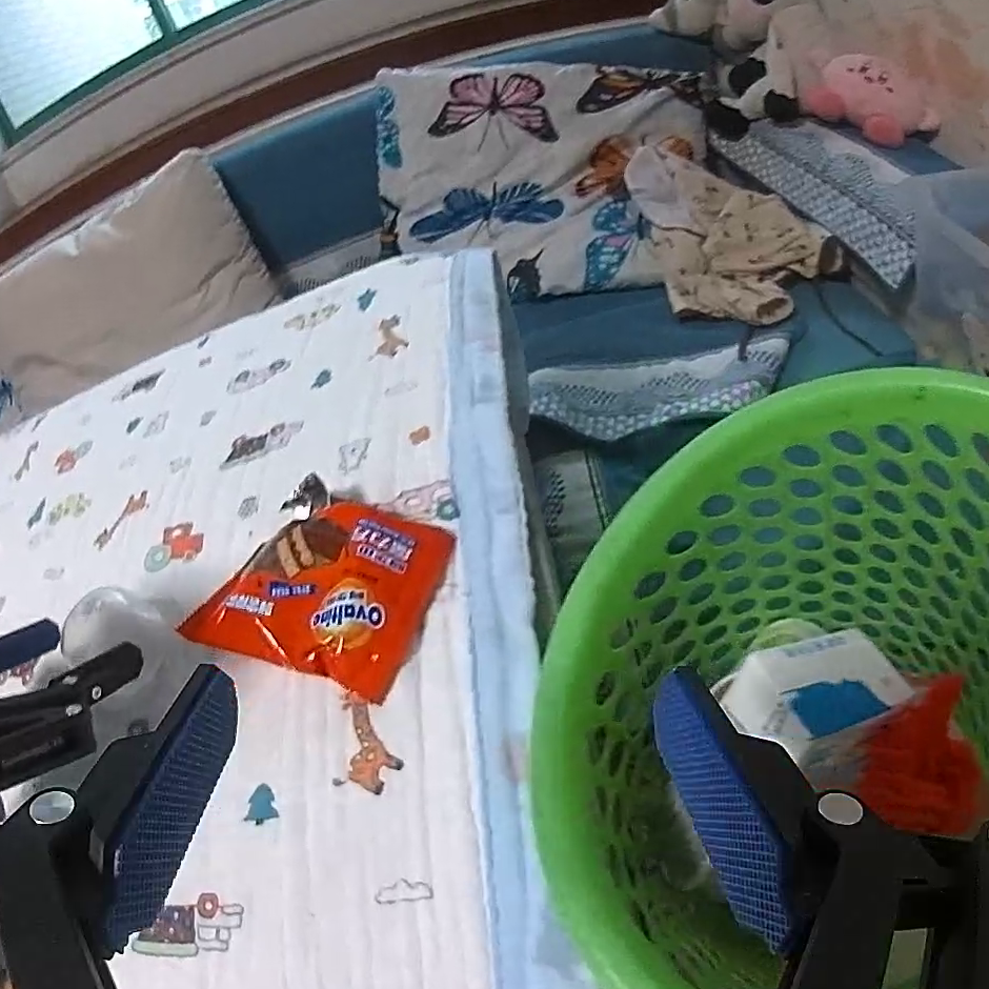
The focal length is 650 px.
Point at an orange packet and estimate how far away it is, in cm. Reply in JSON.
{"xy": [337, 596], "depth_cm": 27.1}
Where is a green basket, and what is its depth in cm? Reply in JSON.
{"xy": [945, 515], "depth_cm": 24.3}
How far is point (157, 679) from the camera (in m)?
0.29
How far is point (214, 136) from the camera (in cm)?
125.9
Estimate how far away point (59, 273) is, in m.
1.03
